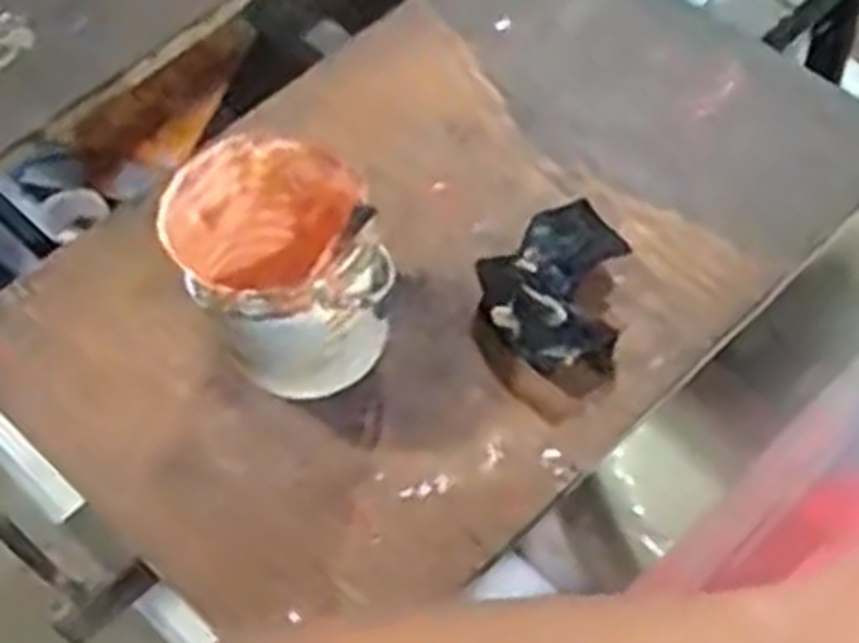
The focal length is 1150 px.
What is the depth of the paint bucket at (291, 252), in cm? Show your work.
Endpoints: (205, 149), (365, 379)
Real span ≈ 17.5 cm
Apparent span = √((365 - 205)² + (379 - 149)²) = 280 px
Depth = focal length × real span / apparent span = 1150 × 17.5 / 280 = 71.9 cm
